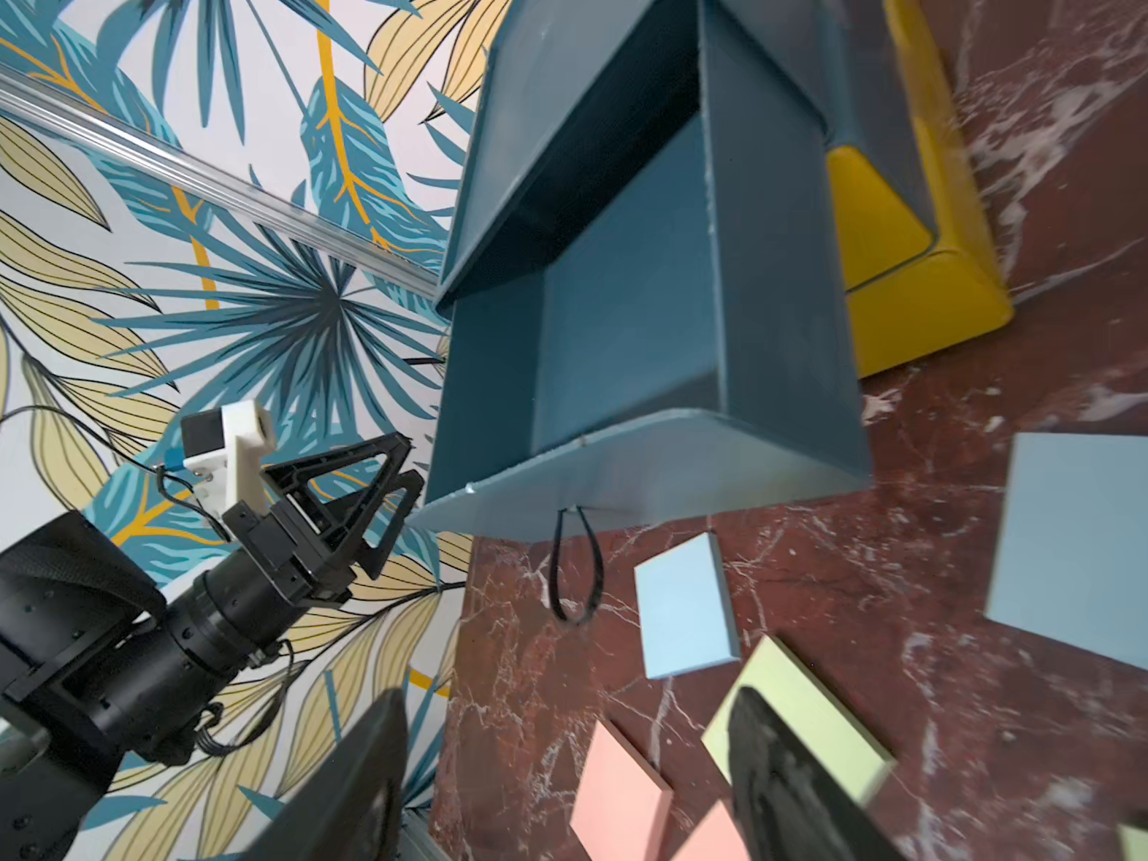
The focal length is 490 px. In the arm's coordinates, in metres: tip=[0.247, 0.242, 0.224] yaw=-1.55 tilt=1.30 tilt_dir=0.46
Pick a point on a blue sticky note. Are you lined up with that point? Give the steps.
Blue sticky note: at (1135, 560)
Going straight down, the gripper lands at: (1037, 757)
Gap right in the image ≈ 0.057 m
Gap up in the image ≈ 0.055 m
Image right, in the arm's axes = (cos(yaw), sin(yaw)) = (cos(-1.55), sin(-1.55)) = (0.021, -1.000)
Image up, in the arm's axes = (-sin(yaw), cos(yaw)) = (1.000, 0.021)
Move = gap right × image right + gap up × image up = 0.057 × (0.021, -1.000) + 0.055 × (1.000, 0.021) = (0.056, -0.056) m
Target = tip + move = (0.247, 0.242) + (0.056, -0.056) = (0.303, 0.186) m
Distance to move = √(0.056² + (-0.056)²) = 0.079 m
Lined up (within 0.02 m)? 0.079 ≥ 0.02, so no
